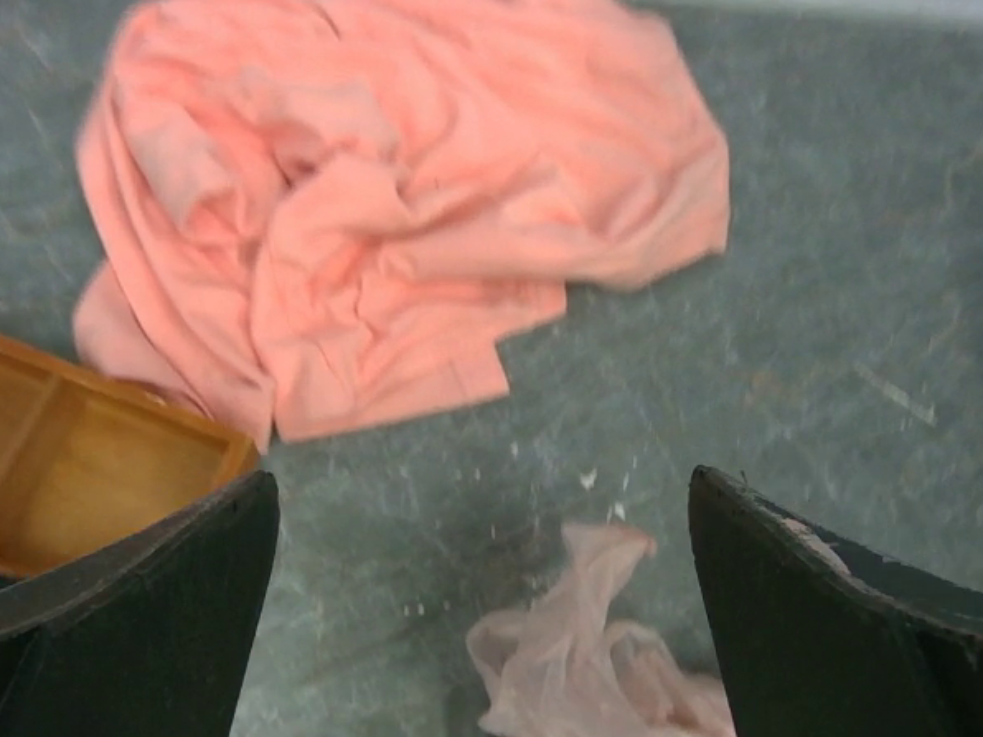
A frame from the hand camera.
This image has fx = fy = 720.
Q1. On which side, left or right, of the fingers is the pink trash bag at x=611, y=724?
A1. In this image, the pink trash bag at x=611, y=724 sits on the gripper's right.

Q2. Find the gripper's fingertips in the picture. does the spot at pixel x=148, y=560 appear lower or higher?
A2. In the picture, the spot at pixel x=148, y=560 appears lower than the gripper's fingertips.

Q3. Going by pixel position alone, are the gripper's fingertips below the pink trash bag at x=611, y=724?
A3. No.

